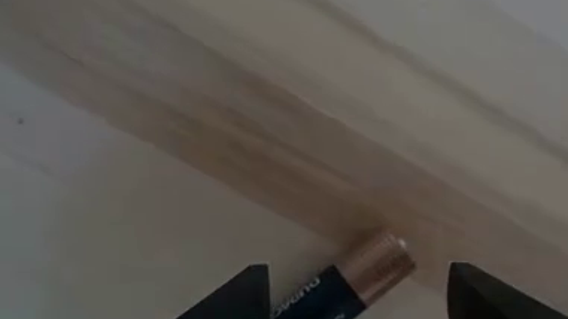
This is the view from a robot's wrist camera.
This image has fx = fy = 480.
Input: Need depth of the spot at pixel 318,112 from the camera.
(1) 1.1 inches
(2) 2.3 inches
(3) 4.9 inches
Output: 3
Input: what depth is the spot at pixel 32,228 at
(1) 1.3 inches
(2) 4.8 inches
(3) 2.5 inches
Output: 2
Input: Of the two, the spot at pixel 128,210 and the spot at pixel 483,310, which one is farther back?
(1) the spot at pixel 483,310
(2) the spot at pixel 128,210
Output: 2
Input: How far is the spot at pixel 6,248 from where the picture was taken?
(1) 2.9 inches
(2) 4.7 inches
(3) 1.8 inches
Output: 2
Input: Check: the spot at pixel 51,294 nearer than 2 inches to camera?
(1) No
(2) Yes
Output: 1
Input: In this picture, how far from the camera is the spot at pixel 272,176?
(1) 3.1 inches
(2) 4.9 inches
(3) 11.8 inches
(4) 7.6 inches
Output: 2
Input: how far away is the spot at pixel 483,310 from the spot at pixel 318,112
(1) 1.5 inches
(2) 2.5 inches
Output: 2
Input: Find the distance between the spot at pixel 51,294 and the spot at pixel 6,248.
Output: 0.6 inches.
